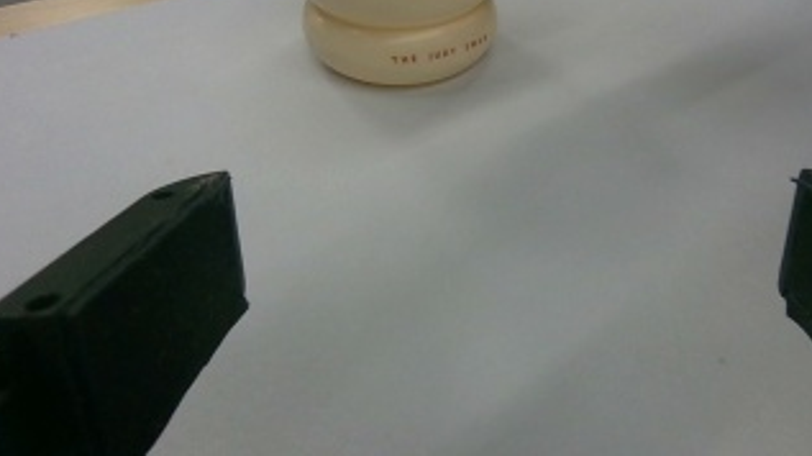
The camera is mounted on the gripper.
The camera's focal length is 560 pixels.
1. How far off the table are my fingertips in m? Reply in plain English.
The tips are 0.085m up.
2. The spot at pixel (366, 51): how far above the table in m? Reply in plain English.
Its height is 0.024m.
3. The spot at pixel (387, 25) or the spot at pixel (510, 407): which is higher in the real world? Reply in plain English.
The spot at pixel (387, 25) is higher.
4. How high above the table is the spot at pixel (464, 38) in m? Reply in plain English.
Its height is 0.027m.
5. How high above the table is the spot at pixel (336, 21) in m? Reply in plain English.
It's 0.033m up.
